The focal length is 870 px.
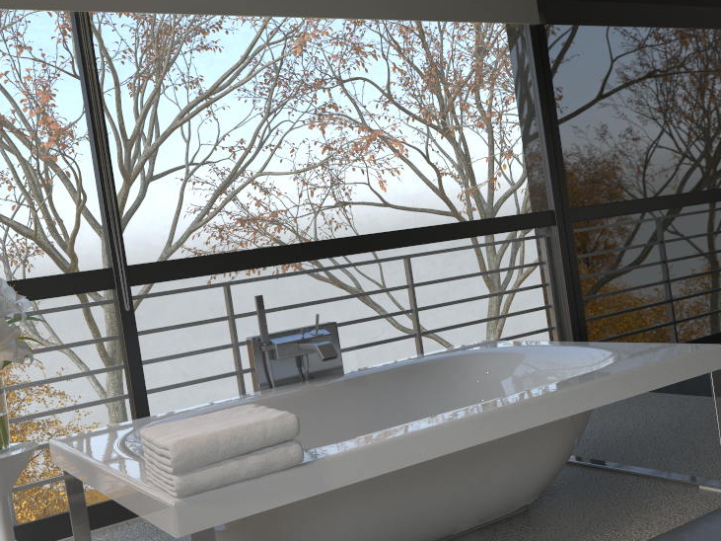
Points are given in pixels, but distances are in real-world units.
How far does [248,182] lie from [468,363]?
13.2 meters

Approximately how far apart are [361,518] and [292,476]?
19.0 inches

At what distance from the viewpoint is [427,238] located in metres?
4.68

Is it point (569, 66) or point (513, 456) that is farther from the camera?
point (569, 66)

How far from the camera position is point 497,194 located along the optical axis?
22.9ft

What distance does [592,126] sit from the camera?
488 cm

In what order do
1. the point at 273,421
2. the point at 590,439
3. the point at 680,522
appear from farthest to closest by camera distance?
the point at 590,439 > the point at 680,522 > the point at 273,421

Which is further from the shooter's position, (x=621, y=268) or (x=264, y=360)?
(x=621, y=268)

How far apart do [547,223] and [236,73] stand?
502 inches

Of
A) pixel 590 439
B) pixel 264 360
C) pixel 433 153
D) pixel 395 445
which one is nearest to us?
pixel 395 445

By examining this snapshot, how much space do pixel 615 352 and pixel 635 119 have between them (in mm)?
1925

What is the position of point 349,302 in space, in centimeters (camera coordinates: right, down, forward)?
(-7, 22, 600)

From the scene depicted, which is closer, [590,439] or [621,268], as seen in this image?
[590,439]

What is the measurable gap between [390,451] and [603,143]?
310 centimetres

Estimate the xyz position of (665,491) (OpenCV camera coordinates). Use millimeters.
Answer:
(1082, 783, 3057)

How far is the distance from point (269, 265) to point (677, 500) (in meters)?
2.14

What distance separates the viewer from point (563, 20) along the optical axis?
4957 millimetres

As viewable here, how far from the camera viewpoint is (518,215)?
5.02 meters

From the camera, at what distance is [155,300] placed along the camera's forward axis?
5.37 metres

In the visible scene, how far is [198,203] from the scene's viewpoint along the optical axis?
558cm

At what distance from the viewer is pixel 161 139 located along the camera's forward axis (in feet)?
54.4

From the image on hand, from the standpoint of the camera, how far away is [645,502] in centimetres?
297

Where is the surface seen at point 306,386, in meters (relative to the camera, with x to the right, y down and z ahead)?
(-0.21, 0.46, 3.47)
